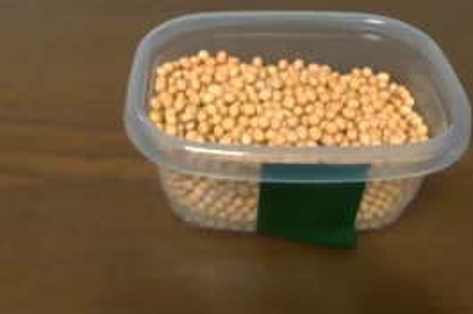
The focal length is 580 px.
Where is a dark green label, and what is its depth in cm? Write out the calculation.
Pixel: (309, 209)
Endpoints: (261, 196), (359, 206)
Span in the image = sqrt((359 - 261)**2 + (206 - 196)**2) = 99 px
Actual span ~ 4.6 cm
Depth = focal length * actual span / span in the image = 580 * 4.6 / 99 = 26.9 cm
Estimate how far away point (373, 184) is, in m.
0.264
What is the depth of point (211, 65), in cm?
32.6
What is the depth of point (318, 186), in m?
0.262
